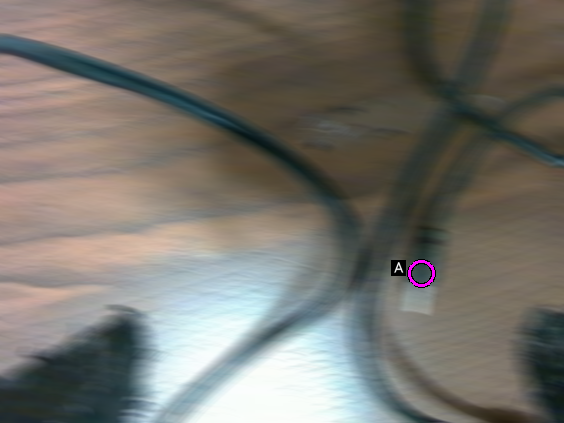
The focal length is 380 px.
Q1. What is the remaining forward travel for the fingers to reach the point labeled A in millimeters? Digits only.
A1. 64

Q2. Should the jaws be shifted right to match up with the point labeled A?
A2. yes

